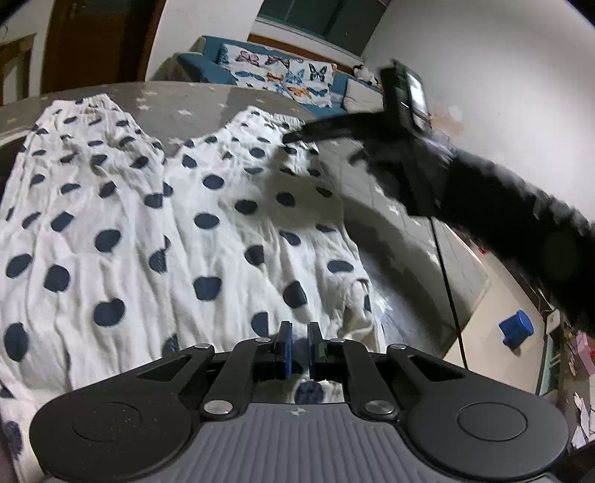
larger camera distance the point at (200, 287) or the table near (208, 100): The table near (208, 100)
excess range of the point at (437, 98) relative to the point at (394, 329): 88.7 in
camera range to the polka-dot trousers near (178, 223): 7.7 in
